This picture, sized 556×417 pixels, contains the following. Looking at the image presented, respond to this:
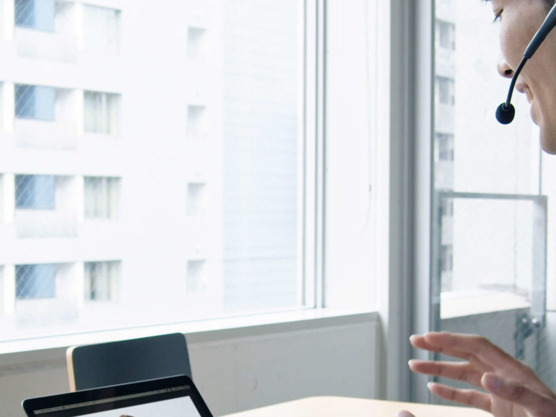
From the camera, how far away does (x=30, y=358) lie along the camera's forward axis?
9.10 ft

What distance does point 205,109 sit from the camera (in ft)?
12.8

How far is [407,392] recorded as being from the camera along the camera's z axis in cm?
446

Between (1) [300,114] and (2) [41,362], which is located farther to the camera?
(1) [300,114]

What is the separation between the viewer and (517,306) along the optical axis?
13.9 feet

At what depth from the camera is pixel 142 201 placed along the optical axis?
3.60m

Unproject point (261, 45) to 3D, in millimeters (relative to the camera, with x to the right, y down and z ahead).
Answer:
(-69, -660, 4204)

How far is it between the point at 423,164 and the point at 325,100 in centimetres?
50

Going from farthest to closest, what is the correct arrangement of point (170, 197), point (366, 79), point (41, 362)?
point (366, 79) > point (170, 197) > point (41, 362)

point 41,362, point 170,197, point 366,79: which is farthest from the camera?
point 366,79

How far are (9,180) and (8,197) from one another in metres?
0.05

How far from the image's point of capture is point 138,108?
3595 millimetres

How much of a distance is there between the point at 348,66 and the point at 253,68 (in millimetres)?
494

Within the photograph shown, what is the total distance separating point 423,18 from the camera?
441 centimetres

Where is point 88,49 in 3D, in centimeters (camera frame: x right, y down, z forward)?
(-63, -53, 341)

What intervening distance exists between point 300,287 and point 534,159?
108cm

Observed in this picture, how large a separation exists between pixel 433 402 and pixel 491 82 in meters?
1.37

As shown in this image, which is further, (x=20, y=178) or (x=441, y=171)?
(x=441, y=171)

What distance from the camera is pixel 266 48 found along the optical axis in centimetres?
423

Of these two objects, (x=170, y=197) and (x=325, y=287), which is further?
(x=325, y=287)

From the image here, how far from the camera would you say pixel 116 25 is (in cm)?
352

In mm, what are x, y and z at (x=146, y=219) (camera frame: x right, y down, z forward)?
(-465, 40, 3614)

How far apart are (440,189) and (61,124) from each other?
1.77m
